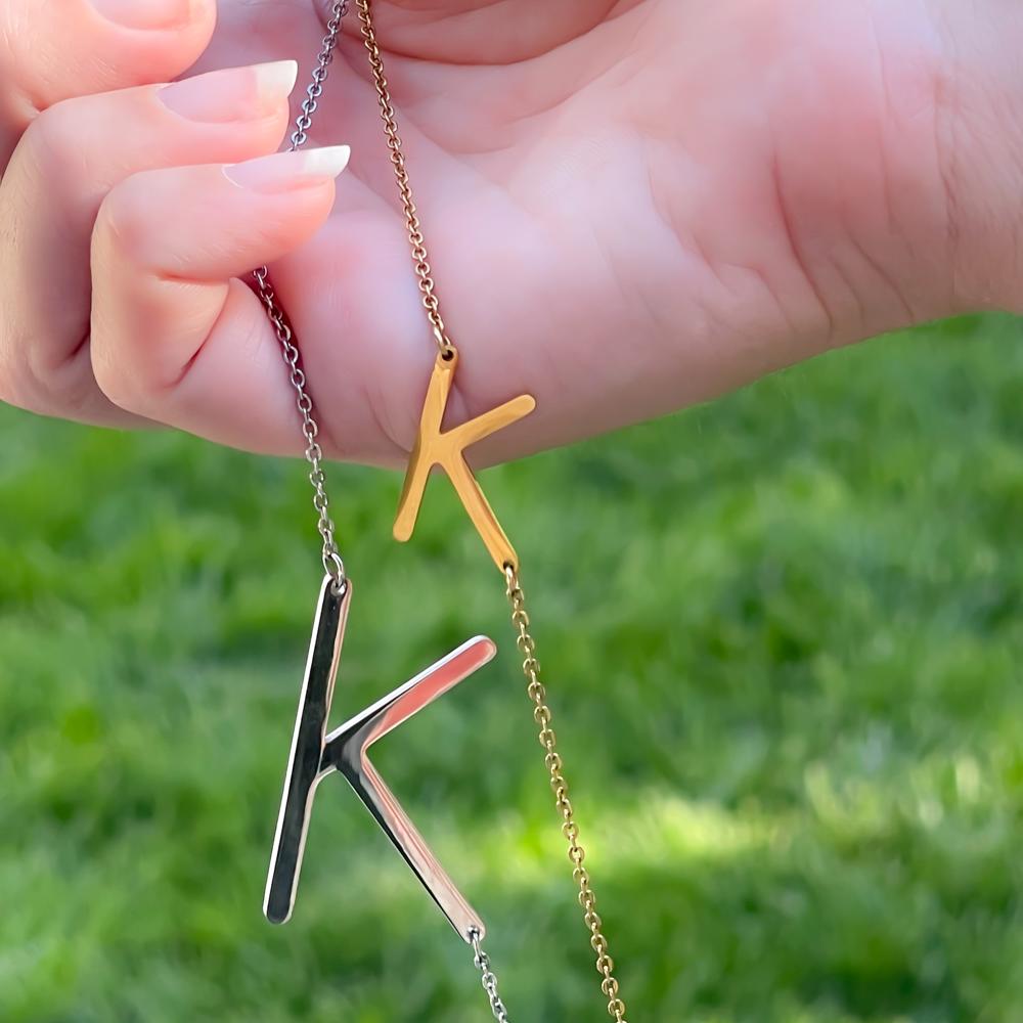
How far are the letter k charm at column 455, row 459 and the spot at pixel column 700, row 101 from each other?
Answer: roughly 53 mm
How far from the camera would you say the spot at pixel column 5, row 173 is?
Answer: roughly 261 mm
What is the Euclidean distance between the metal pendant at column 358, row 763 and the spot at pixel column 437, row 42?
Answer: roughly 97 mm
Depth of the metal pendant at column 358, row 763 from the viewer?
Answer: roughly 254 mm
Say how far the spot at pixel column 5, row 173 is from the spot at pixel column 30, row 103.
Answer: roughly 9 mm
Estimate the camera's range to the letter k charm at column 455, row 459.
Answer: roughly 253 mm
